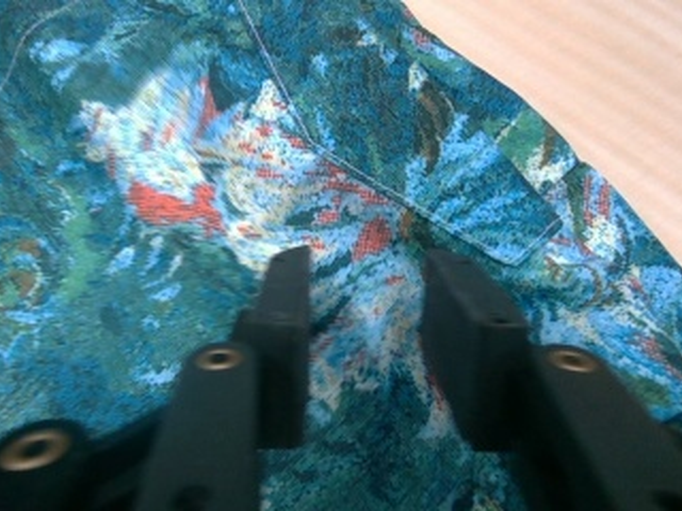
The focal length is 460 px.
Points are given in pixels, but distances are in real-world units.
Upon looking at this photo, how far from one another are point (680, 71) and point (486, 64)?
0.07 m

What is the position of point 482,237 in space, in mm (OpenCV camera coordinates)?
(30, -4, 99)

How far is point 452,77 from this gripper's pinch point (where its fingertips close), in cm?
5.9

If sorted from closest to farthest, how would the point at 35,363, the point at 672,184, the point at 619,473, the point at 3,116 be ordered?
the point at 619,473 < the point at 35,363 < the point at 3,116 < the point at 672,184

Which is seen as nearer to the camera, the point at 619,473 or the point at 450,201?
the point at 619,473

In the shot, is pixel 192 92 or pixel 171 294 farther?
pixel 192 92

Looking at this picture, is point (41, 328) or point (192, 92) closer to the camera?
point (41, 328)

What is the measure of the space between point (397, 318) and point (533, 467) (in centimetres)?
3.7

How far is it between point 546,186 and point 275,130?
63 mm

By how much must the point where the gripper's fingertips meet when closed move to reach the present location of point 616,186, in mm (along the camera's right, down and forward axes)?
(74, -26, 23)

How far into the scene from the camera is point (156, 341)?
0.09 m

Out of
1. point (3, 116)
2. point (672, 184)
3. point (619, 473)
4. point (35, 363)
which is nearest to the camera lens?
point (619, 473)

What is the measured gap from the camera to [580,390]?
0.06 metres

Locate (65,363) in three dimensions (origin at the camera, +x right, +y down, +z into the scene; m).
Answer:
(-0.052, 0.020, 0.085)

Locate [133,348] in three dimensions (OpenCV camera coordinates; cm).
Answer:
(-4.0, 1.8, 8.8)

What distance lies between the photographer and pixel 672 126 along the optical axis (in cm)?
14.6

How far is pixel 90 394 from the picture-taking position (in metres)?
0.08

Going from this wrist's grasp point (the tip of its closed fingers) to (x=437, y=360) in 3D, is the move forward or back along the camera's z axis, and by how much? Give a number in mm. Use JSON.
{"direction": "back", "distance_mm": 28}

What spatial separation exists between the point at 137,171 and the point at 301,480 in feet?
0.24

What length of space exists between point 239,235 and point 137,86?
49 mm

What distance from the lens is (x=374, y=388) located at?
0.285 feet

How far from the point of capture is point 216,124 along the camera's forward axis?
11.1cm

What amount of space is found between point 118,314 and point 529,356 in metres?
0.07

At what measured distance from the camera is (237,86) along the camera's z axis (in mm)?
115

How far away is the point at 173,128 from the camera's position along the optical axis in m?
0.11

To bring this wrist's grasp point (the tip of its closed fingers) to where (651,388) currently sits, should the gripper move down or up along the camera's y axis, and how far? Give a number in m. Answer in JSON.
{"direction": "down", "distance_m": 0.018}

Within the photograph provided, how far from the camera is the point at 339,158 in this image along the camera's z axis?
10.7 cm
